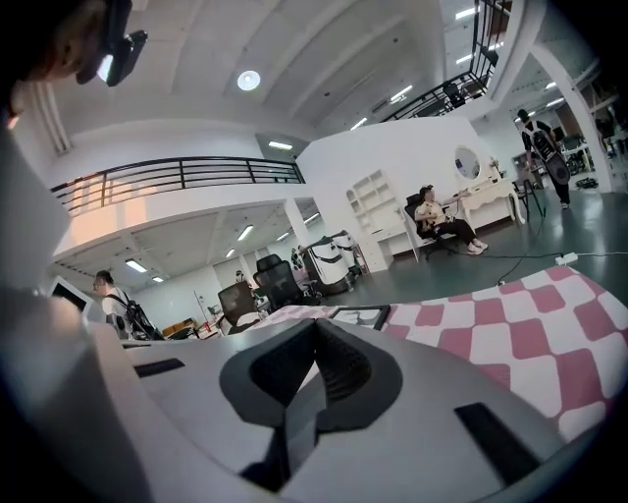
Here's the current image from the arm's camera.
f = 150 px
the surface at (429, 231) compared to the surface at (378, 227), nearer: The surface at (429, 231).
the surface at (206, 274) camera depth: 5.80 m.
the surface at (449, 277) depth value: 1.38 m.
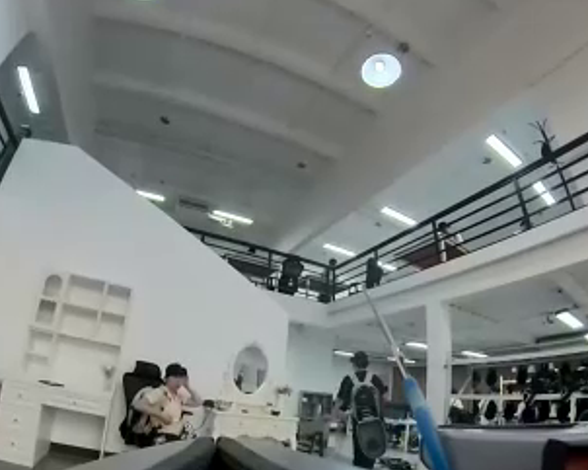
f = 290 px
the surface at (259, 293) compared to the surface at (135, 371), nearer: The surface at (135, 371).
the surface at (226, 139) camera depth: 6.19 m.
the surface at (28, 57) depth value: 3.41 m.
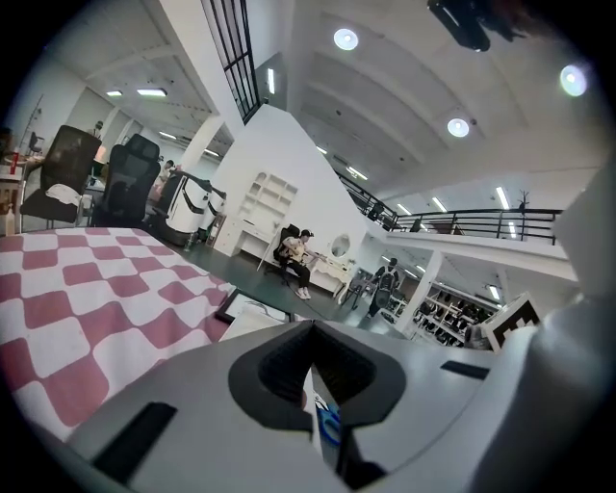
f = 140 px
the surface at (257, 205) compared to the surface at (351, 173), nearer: The surface at (257, 205).
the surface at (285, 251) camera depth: 2.72 m.
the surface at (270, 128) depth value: 2.79 m.
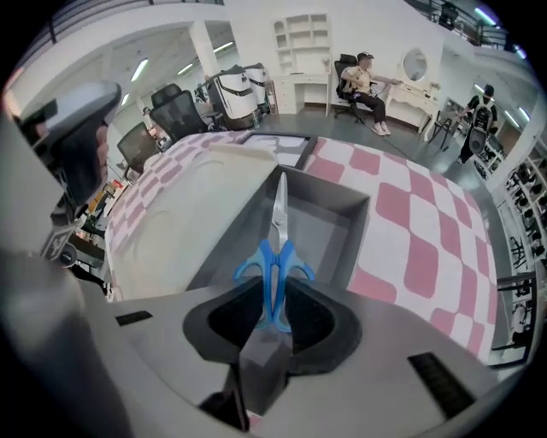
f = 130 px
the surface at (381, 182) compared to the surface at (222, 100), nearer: The surface at (381, 182).
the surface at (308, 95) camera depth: 2.10 m.
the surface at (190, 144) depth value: 0.43 m.
